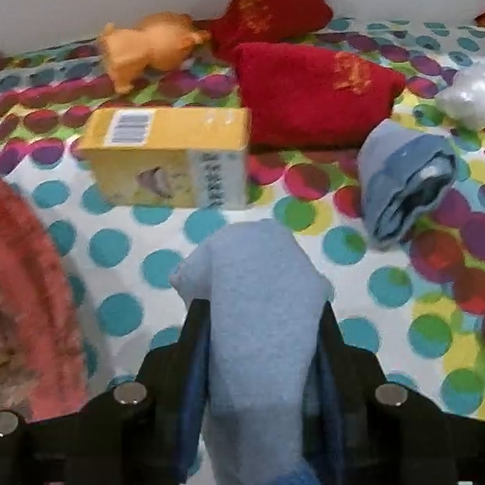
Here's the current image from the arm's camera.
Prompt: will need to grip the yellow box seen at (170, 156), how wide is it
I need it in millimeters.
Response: 58 mm.

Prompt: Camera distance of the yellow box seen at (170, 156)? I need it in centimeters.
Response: 21.1 cm.

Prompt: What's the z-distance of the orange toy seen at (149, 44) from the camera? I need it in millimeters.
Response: 292 mm.

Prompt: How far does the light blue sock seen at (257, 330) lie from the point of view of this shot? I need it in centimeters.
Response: 10.3 cm.

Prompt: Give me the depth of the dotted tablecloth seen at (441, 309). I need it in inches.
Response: 8.1 in.

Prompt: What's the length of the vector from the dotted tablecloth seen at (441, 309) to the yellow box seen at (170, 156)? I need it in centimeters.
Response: 16.2 cm.

